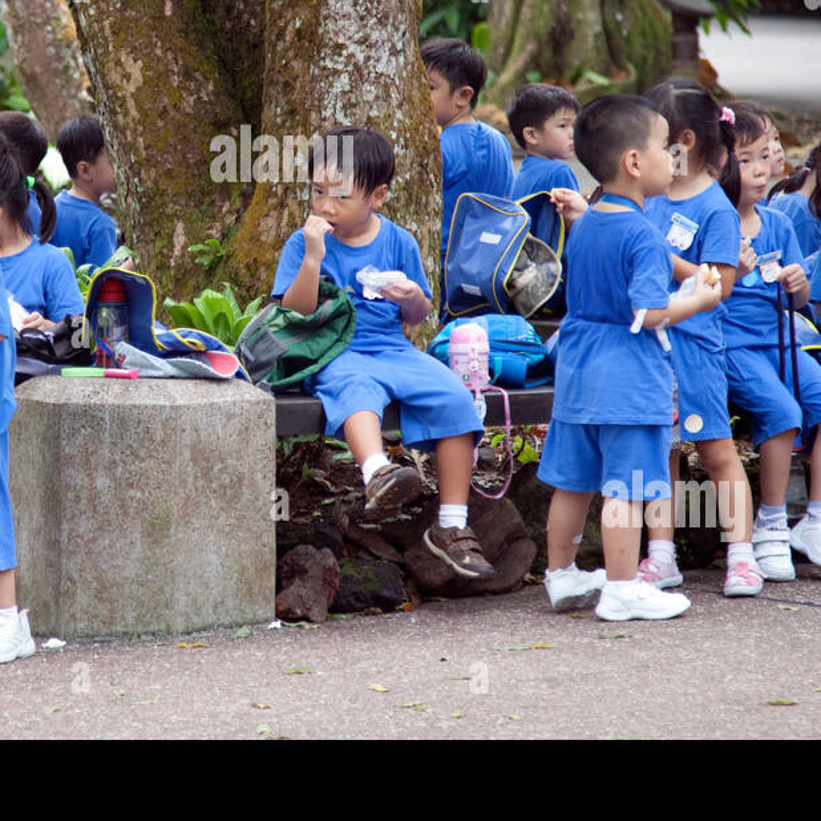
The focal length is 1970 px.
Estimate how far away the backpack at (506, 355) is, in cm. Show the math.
Opposite edges: (429, 350), (547, 350)
Physical size ≈ 36.3 cm
Apparent size = 547 − 429 = 118 px
Depth = focal length × physical size ÷ apparent size = 1970 × 36.3 ÷ 118 = 606.0 cm
